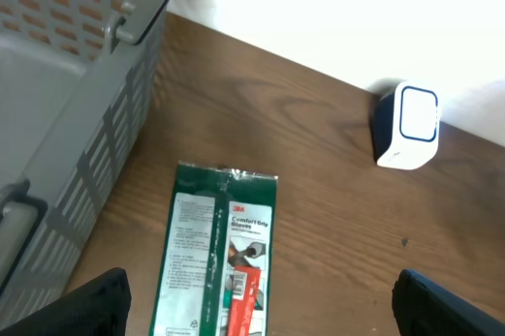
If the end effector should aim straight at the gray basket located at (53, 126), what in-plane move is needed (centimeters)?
13.4 cm to the left and 1.1 cm up
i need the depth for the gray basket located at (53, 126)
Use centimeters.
20.4 cm
